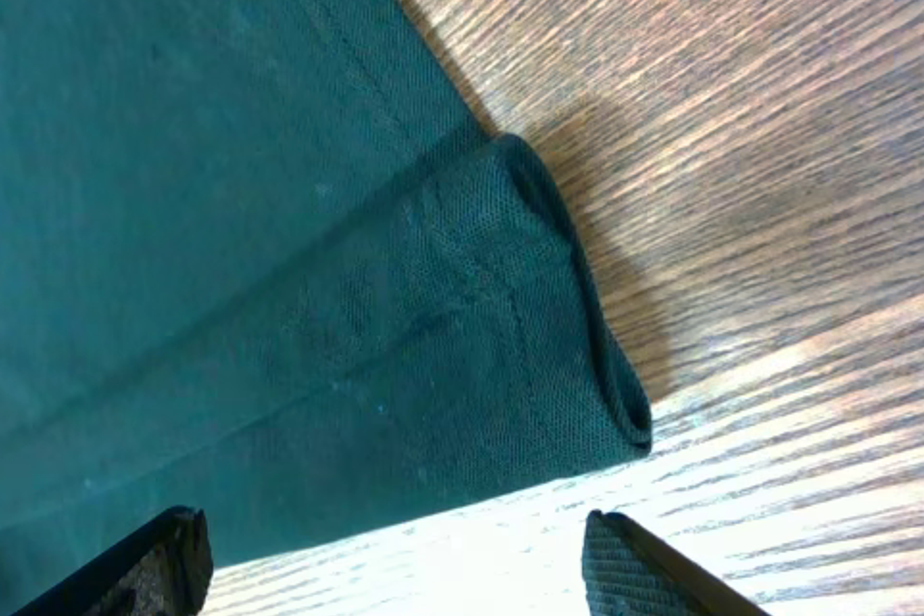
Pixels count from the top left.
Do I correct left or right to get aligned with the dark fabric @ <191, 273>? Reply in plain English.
From what I can see, left.
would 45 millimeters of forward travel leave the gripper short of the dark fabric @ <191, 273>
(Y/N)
Y
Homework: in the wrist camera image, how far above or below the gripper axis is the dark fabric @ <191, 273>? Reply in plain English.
Estimate: 2 millimeters up.
